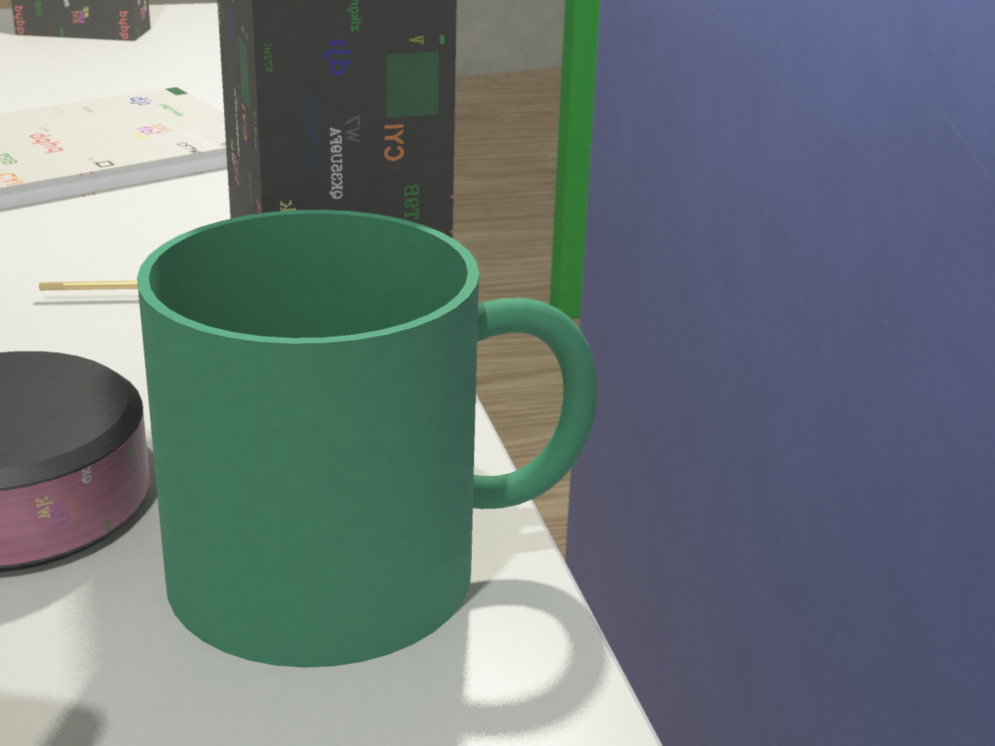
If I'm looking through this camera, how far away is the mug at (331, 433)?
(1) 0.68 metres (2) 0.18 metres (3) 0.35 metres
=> (3) 0.35 metres
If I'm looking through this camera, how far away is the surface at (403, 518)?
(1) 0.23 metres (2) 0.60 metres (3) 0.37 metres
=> (3) 0.37 metres
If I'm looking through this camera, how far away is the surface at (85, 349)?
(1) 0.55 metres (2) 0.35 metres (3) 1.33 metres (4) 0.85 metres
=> (1) 0.55 metres
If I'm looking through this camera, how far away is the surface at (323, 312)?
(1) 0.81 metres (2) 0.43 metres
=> (2) 0.43 metres
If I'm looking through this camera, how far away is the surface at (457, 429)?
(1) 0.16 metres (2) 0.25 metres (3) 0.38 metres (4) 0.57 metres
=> (3) 0.38 metres
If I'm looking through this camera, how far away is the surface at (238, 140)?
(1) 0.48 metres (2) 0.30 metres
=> (1) 0.48 metres
